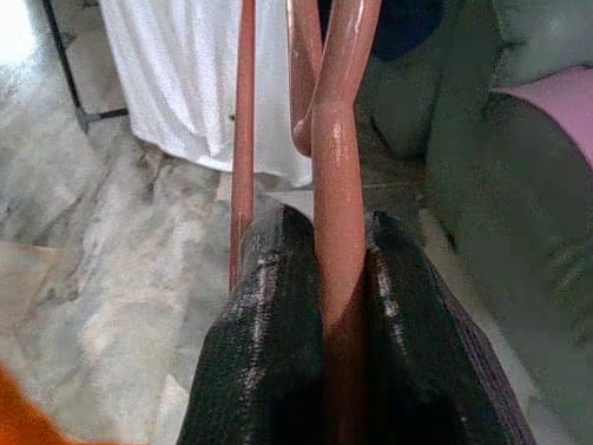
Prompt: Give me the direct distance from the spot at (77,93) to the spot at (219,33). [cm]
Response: Roughly 61.9 cm

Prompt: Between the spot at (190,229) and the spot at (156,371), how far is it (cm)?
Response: Roughly 32.1 cm

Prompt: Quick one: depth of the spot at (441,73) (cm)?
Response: Roughly 91.0 cm

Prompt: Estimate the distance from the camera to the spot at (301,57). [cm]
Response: Roughly 11.5 cm

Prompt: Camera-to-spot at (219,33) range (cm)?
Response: Roughly 76.1 cm

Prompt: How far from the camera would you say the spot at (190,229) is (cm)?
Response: Roughly 106.2 cm

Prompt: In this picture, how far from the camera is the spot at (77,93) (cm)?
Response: Roughly 119.8 cm

